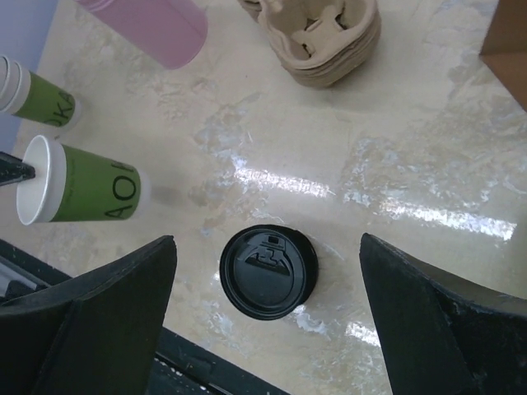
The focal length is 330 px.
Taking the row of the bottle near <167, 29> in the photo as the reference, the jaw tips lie below it.
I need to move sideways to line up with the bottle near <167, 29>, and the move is 0.139 m left.
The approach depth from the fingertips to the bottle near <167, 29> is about 0.378 m.
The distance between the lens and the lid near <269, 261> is 0.326 m.
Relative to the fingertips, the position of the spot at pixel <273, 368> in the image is lower.
